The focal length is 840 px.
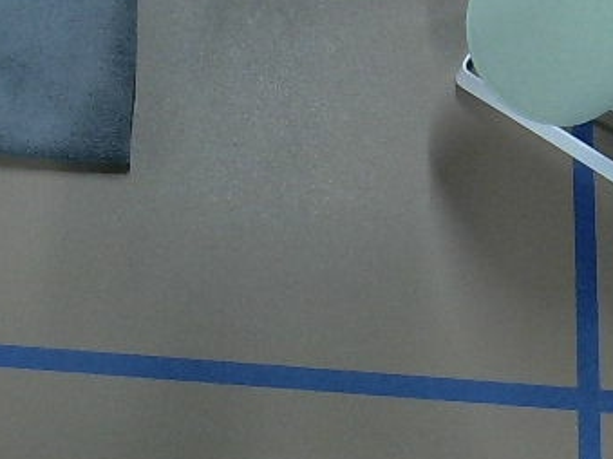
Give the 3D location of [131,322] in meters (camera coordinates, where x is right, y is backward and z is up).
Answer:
(-0.080, -0.374, -0.042)

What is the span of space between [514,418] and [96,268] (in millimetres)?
200

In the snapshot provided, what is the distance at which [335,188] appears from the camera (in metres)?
0.40

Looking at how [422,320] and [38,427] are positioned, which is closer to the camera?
[38,427]

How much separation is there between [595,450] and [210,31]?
0.27m

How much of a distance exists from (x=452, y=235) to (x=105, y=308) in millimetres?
164

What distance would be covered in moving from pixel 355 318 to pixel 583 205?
12.3 cm

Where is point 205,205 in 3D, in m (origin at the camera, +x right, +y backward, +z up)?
(-0.048, -0.391, 0.011)

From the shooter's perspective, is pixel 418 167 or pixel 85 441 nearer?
pixel 85 441

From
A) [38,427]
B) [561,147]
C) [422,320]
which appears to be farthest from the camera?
[561,147]

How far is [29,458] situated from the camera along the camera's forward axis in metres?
0.35

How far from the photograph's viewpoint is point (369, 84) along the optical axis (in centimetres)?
41.4

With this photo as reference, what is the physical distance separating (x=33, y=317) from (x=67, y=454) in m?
0.06

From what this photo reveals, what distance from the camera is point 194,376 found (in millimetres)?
370

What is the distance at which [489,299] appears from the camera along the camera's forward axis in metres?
0.39

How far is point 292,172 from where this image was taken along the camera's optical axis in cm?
39.9

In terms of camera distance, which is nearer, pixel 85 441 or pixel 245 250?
pixel 85 441

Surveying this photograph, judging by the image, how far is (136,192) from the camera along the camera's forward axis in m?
0.39

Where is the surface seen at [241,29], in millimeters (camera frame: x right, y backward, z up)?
(-32, -415, 99)

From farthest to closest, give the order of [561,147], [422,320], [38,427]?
[561,147], [422,320], [38,427]

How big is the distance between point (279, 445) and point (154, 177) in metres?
0.14

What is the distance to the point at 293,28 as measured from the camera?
0.42 metres

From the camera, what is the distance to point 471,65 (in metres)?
0.42
